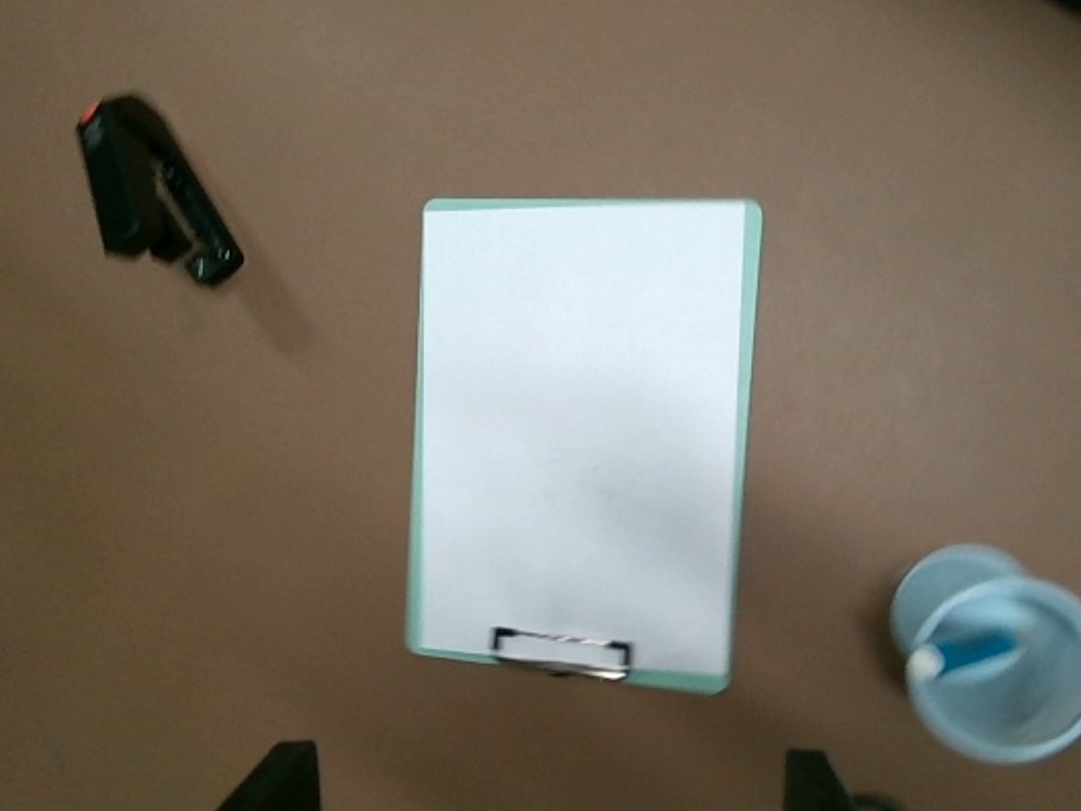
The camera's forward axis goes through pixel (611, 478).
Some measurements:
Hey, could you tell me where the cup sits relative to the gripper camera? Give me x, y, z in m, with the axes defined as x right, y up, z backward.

(0.222, -0.121, -0.429)

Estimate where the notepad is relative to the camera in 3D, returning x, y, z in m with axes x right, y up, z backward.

(-0.016, 0.056, -0.513)

